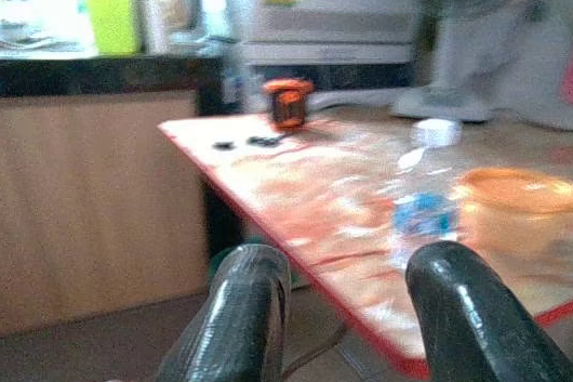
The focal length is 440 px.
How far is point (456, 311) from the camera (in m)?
0.077
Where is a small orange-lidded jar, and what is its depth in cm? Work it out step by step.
Position in the image: (289, 101)
Edge pixels: (288, 78), (288, 131)
Apparent span = 131 - 78 = 53 px
True span ≈ 10.3 cm
Depth = focal length × true span / apparent span = 440 × 10.3 / 53 = 85.5 cm
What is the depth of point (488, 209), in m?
0.420
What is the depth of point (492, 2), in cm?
92.4
